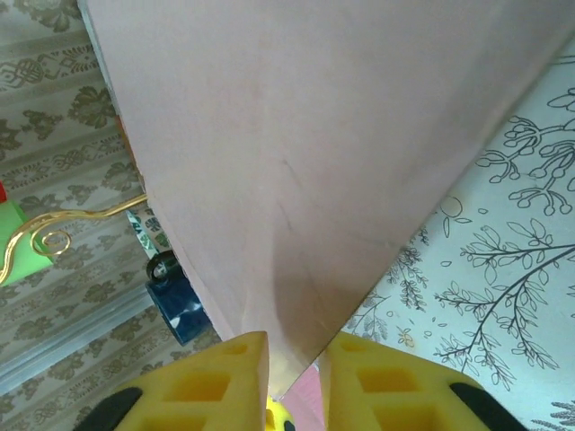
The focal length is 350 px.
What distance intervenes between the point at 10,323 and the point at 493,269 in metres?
0.831

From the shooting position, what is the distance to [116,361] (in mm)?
774

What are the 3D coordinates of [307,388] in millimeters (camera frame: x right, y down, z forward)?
(16, 157, 316)

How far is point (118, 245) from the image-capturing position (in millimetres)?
716

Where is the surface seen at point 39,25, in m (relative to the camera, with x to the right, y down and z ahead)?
(-0.290, -0.219, 0.401)

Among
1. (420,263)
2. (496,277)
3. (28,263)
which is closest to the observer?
(496,277)

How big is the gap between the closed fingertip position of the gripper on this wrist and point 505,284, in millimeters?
83

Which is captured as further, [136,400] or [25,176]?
[25,176]

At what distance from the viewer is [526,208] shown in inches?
4.18

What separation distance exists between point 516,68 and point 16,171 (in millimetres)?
599

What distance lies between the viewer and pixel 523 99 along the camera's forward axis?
0.093m

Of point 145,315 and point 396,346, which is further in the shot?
point 145,315

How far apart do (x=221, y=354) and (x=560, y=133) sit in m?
0.101

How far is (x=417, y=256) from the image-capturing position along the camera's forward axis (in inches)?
6.08

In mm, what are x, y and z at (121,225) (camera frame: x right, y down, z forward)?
(-332, 21, 688)

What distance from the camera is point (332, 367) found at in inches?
2.80

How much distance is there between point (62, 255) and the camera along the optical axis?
63.8 cm

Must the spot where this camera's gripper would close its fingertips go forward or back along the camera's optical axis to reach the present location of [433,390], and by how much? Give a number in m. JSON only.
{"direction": "back", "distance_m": 0.032}

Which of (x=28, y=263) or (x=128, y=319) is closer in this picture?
(x=28, y=263)

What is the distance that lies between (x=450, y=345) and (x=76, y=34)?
518 millimetres

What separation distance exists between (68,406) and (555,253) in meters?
0.894

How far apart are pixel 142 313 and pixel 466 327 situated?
2.758 feet

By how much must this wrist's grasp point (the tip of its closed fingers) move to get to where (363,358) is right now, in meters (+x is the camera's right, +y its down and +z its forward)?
(0.014, -0.005, -0.020)

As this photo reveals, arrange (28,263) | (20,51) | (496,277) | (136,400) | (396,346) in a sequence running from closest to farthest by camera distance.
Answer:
(136,400) → (496,277) → (396,346) → (28,263) → (20,51)

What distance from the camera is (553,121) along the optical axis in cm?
9.0

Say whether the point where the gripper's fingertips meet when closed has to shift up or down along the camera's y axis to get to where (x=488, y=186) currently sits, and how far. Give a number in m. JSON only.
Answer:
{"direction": "up", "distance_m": 0.045}

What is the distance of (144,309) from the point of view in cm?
84.8
